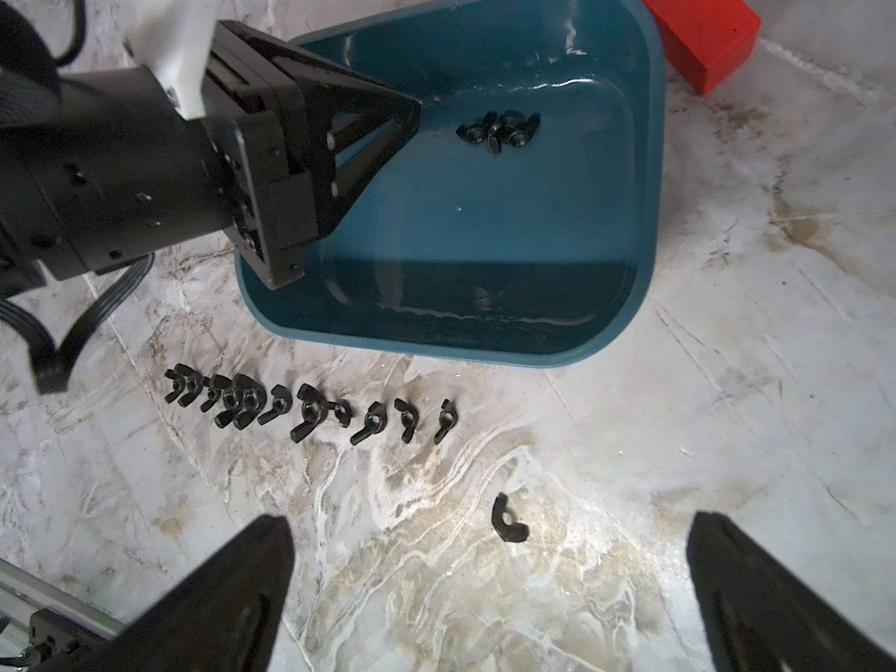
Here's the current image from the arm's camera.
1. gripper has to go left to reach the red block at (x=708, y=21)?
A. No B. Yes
A
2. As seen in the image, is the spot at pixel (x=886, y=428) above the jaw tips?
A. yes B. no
A
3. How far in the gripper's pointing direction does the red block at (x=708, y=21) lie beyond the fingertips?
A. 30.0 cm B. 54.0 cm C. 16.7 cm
C
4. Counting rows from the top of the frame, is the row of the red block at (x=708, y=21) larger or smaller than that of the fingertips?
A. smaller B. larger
A
